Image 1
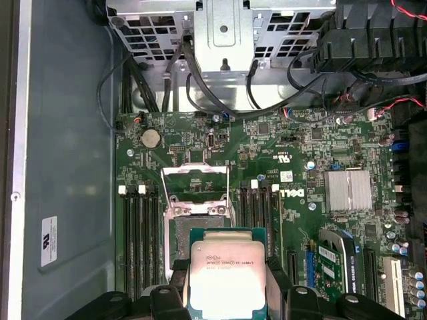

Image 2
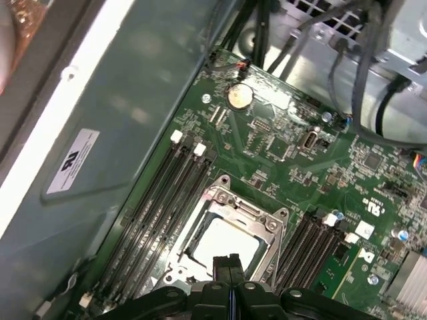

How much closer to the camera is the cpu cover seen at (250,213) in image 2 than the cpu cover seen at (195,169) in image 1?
2.9 inches
